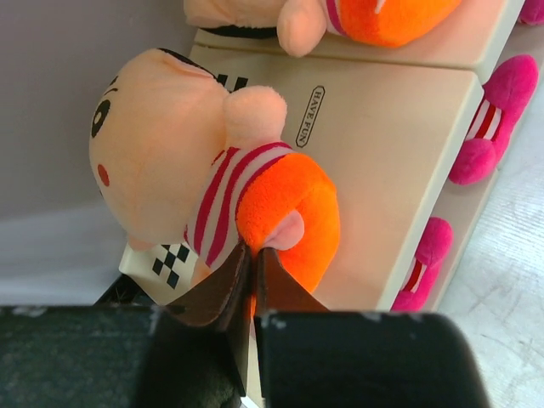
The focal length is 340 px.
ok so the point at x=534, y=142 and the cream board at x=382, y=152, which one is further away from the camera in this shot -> The more distant is the point at x=534, y=142.
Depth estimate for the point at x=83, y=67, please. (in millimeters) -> 251 mm, roughly.
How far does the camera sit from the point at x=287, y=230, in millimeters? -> I'd say 138 mm.
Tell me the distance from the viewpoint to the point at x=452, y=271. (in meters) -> Around 0.349 m.
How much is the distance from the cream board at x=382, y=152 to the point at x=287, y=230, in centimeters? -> Approximately 8.5 cm.
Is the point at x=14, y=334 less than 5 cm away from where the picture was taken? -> Yep.
